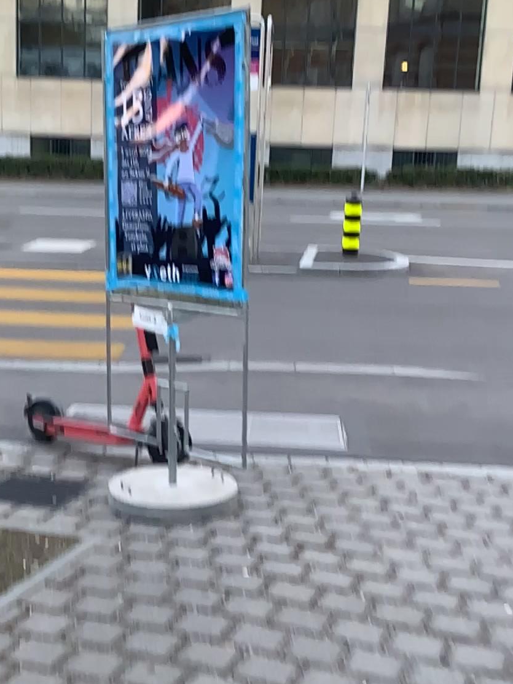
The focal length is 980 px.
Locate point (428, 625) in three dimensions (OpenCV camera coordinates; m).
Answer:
(0.59, 0.97, 3.46)

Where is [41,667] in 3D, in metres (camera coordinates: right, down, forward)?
(-0.66, 0.99, 3.00)

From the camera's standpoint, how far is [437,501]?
191 inches

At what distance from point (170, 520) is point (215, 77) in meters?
1.94

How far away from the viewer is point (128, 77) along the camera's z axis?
4.58 meters

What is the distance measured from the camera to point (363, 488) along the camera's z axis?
16.5 feet

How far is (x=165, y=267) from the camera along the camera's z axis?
462cm

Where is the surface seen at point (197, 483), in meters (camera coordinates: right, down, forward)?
(-0.28, 0.68, 4.73)

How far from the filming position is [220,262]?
434cm

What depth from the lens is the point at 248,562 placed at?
3.93m

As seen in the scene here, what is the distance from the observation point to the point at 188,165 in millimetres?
4392

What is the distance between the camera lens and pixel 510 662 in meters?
3.23

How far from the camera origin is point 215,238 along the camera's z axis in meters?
4.33
